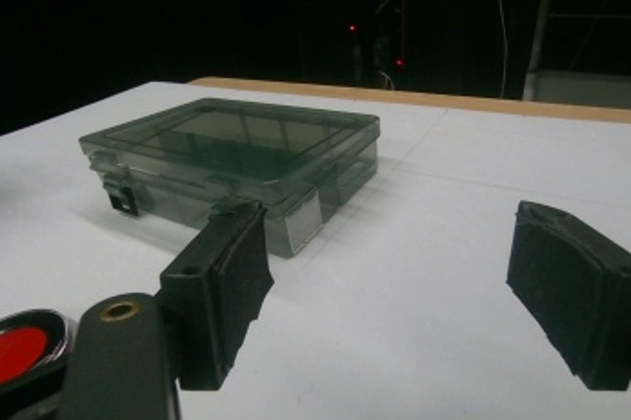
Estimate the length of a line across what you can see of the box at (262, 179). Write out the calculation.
Real size ≈ 20.8 cm
Opposite edges: (89, 161), (357, 189)
Size in the image = √((357 - 89)² + (189 - 161)²) = 269 px
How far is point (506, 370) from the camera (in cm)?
17.6
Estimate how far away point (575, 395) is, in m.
0.164
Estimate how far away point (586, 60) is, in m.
1.430
